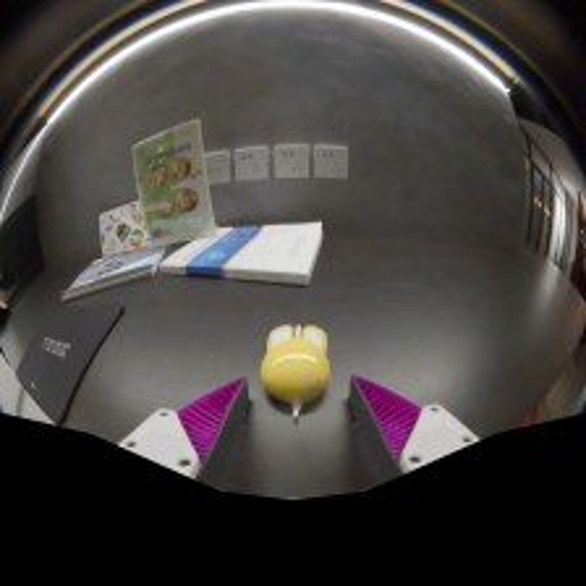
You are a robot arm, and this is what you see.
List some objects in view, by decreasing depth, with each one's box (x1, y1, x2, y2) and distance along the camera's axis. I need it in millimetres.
- white patterned card: [99, 201, 149, 256]; 534 mm
- white wall socket: [314, 144, 348, 181]; 516 mm
- white wall socket: [275, 144, 309, 178]; 516 mm
- white wall socket: [233, 146, 269, 181]; 515 mm
- white wall socket: [204, 152, 230, 186]; 512 mm
- green picture card: [133, 120, 215, 246]; 454 mm
- white book: [63, 249, 165, 301]; 445 mm
- white book: [160, 222, 322, 285]; 402 mm
- yellow computer mouse: [262, 324, 330, 416]; 177 mm

